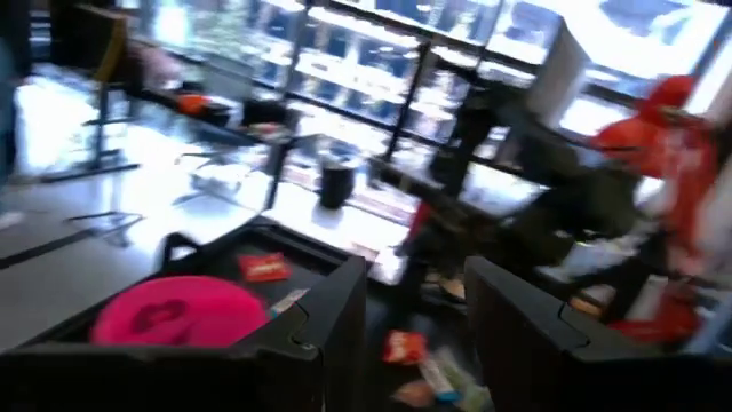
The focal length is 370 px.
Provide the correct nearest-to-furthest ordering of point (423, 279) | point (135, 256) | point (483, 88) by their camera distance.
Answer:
point (483, 88) → point (423, 279) → point (135, 256)

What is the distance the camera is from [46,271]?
1.67 m

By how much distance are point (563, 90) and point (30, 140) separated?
354.3cm

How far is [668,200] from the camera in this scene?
476 millimetres

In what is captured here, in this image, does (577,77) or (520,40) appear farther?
(520,40)

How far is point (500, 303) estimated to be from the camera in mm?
79

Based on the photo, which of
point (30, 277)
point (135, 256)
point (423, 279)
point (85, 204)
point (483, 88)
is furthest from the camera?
point (85, 204)

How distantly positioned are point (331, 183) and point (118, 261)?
1.75 m

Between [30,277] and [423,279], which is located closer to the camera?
[423,279]

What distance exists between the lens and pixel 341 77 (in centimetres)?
336.5

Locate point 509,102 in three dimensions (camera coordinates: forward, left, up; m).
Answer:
(0.557, -0.212, 0.162)

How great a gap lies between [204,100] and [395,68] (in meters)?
1.83

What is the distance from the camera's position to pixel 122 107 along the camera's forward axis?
11.797ft

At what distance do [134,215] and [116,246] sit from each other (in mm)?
383

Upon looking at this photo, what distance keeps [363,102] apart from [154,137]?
81.02 inches

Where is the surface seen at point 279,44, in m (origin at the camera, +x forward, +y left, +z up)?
(3.328, 0.809, 1.494)

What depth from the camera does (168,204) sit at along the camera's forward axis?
260.1 cm

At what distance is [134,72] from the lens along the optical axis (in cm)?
200.4

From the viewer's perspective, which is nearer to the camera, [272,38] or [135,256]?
[135,256]

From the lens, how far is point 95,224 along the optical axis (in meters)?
2.10

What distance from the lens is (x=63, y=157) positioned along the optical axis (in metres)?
2.67

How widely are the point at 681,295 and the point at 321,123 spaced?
3.30 metres

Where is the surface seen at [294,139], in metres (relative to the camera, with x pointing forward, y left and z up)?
(2.179, 0.440, 0.415)
